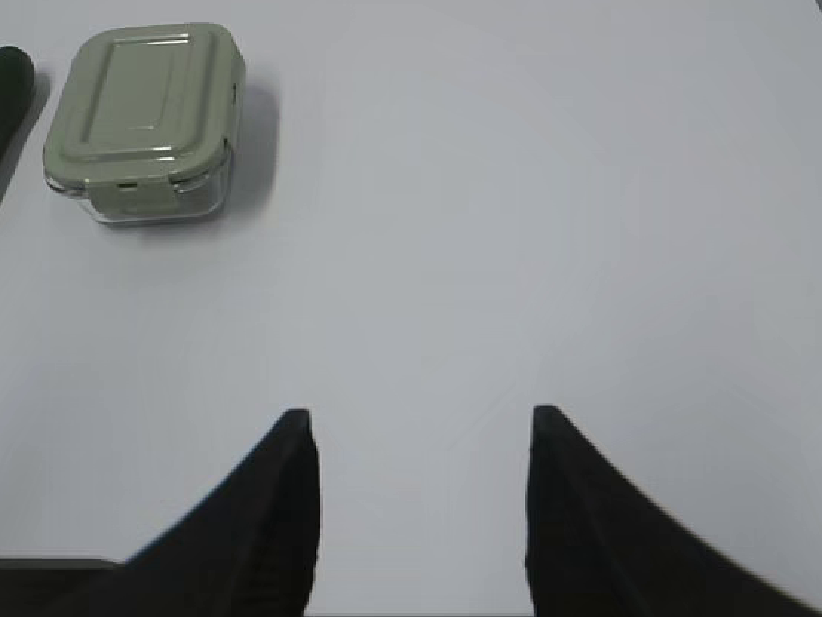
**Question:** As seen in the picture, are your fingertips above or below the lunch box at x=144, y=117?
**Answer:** The fingertips appear below the lunch box at x=144, y=117 in the picture.

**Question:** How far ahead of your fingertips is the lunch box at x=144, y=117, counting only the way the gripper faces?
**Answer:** Ignoring sideways offset, the lunch box at x=144, y=117 is ahead of the fingertips along the tool axis by 32.8 centimeters.

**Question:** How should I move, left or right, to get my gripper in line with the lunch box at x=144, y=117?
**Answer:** In the photo, the lunch box at x=144, y=117 is found to the left of the gripper.

